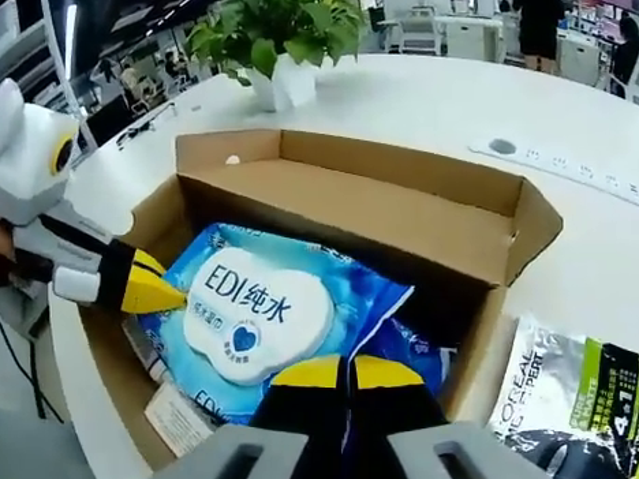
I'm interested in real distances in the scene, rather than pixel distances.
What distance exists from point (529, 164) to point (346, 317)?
1.047ft

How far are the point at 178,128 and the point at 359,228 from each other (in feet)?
2.71

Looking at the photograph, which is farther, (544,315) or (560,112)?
(560,112)

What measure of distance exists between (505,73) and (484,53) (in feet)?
7.31

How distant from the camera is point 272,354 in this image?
0.13 meters

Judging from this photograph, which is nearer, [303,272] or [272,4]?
[303,272]

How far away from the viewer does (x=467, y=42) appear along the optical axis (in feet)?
6.63

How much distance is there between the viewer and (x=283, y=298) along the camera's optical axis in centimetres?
15.3

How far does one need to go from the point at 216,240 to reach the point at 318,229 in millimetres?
89

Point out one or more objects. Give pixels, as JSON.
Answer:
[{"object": "sachet", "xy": [579, 404]}]

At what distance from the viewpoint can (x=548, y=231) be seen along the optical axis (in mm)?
94

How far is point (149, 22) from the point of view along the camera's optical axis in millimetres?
4089

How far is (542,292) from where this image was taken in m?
0.17

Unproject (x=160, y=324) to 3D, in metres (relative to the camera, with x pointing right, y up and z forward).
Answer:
(-0.111, -0.059, 0.172)

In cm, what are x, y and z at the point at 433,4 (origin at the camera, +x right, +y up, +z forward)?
(180.7, 396.5, 334.9)

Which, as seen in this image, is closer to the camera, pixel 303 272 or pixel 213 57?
pixel 303 272

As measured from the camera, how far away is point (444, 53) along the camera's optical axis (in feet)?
7.64

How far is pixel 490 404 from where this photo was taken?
0.14 meters
